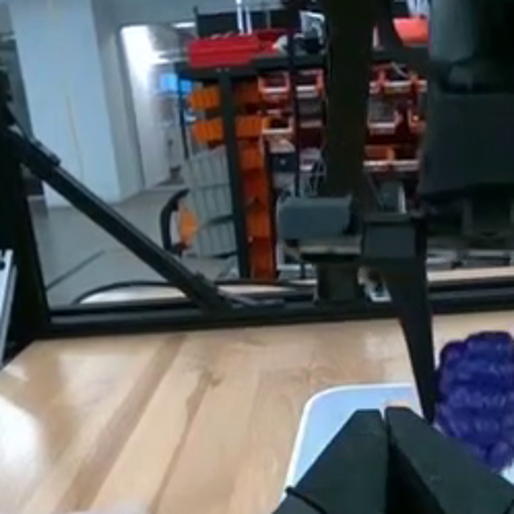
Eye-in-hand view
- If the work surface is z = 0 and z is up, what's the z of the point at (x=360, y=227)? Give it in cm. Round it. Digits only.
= 19
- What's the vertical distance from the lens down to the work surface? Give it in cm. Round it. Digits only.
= 24
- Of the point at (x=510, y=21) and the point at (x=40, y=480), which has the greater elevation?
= point at (x=510, y=21)
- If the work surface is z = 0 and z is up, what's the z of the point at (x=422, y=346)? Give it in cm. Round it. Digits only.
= 14
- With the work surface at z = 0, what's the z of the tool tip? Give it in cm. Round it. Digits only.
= 19
